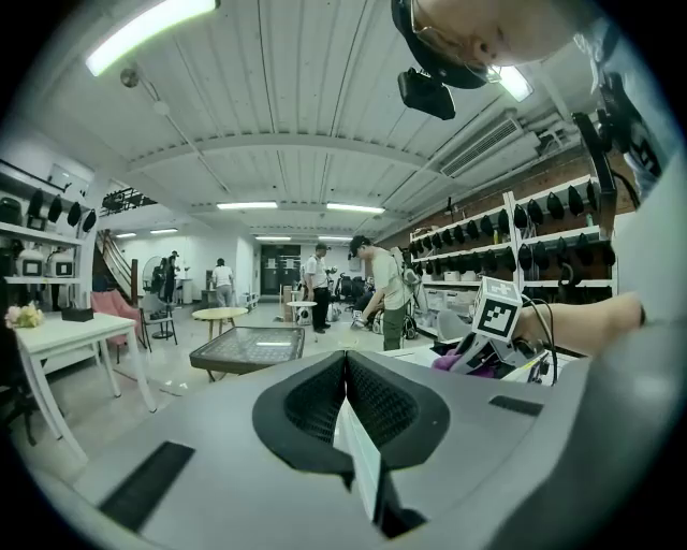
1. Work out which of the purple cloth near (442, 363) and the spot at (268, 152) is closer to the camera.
the purple cloth near (442, 363)
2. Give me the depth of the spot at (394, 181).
around 288 cm
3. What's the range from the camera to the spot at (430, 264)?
around 267 cm
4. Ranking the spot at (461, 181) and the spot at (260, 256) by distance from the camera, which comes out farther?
the spot at (260, 256)
